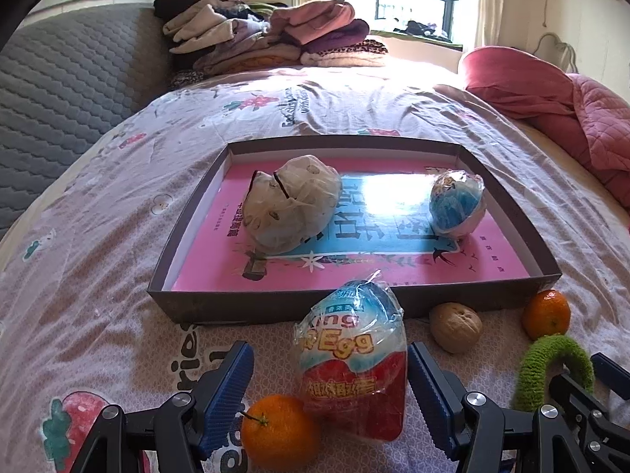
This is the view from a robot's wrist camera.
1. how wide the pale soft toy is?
8.3 centimeters
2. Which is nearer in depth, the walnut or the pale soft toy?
the walnut
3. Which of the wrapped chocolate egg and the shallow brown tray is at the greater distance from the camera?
the shallow brown tray
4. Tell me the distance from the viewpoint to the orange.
10.0 centimeters
